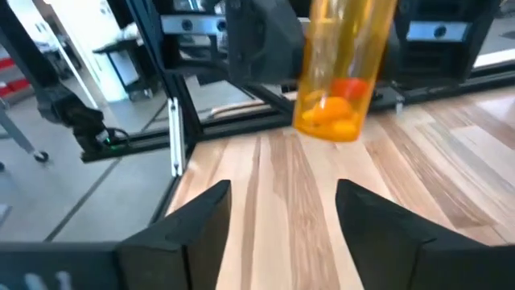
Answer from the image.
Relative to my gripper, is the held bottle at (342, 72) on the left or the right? right
